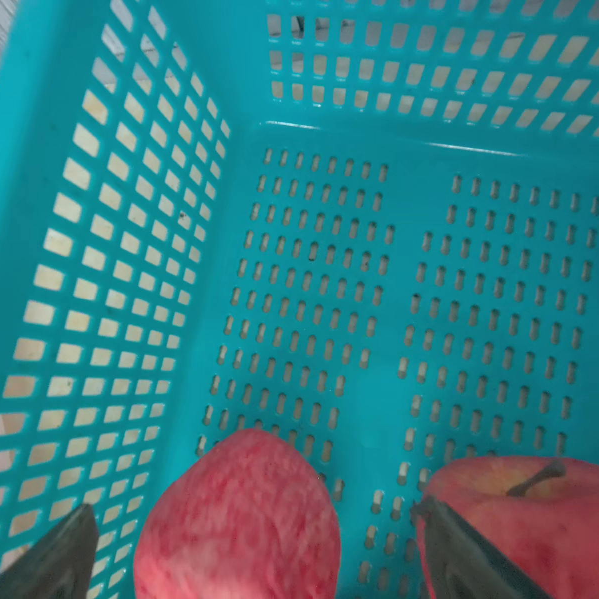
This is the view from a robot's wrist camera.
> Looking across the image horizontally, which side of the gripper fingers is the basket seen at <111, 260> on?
left
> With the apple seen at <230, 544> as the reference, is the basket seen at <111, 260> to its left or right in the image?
left
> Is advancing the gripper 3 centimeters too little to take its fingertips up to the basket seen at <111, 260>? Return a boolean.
true
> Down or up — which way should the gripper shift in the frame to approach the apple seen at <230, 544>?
down
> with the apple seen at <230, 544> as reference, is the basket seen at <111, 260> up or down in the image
up
